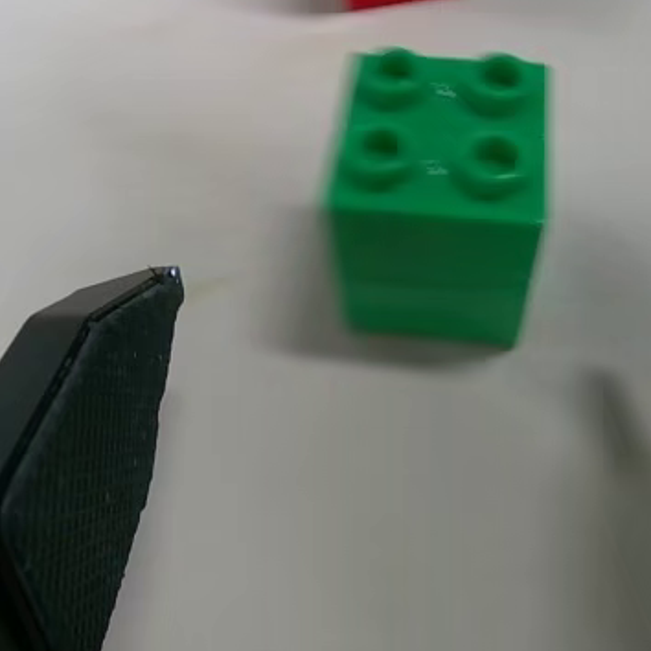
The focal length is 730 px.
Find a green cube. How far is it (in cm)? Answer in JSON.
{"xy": [438, 173], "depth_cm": 10.6}
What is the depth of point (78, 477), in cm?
6.7
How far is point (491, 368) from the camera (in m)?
0.124
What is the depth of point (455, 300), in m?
0.117
